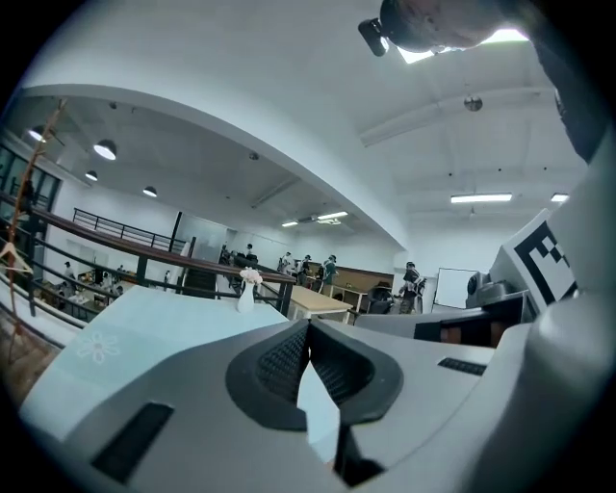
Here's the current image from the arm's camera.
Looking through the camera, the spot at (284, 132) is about 125.1 cm away.
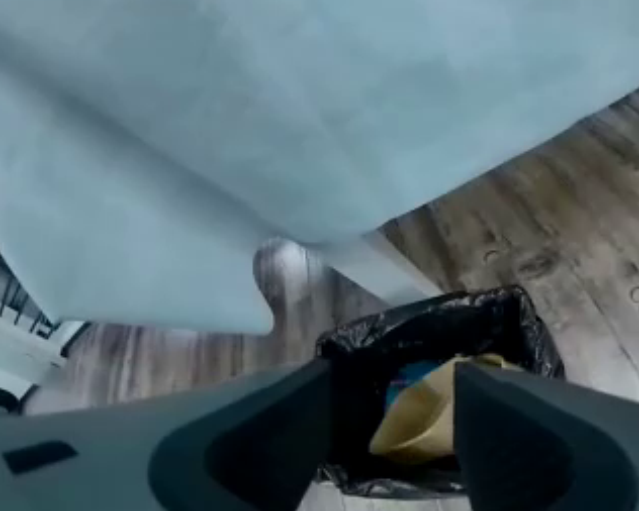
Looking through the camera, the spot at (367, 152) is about 19.9 cm away.
